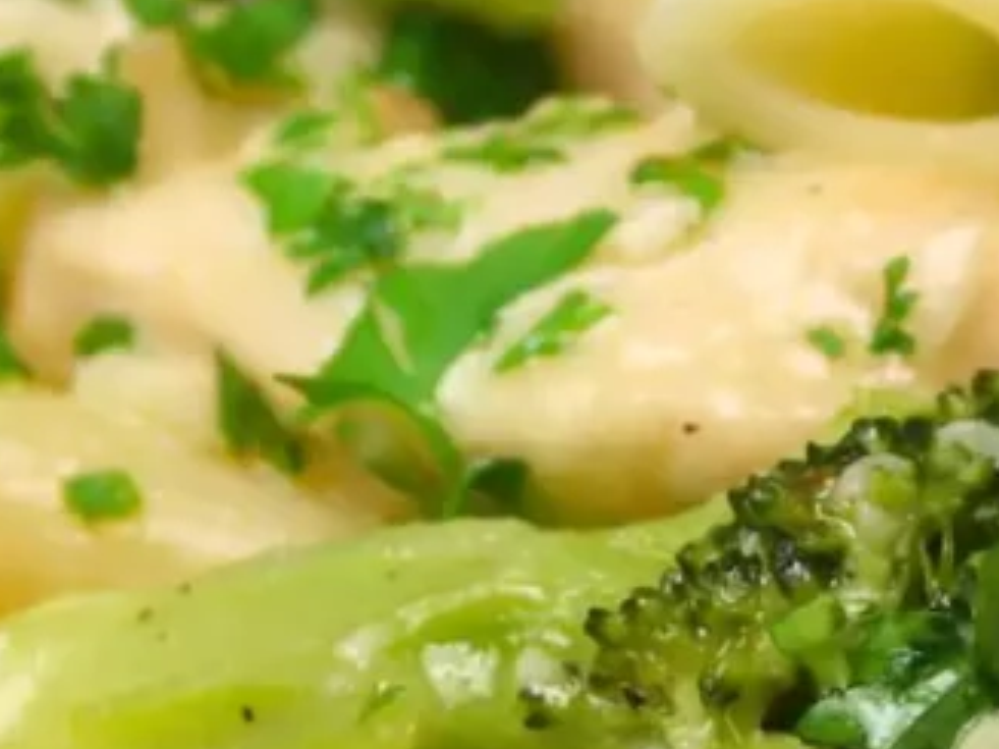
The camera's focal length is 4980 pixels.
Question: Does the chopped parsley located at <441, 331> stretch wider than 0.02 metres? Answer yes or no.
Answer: No

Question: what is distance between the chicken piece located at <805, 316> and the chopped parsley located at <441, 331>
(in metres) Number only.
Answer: 0.014

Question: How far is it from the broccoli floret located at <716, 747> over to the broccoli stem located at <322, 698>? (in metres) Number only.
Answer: 0.016

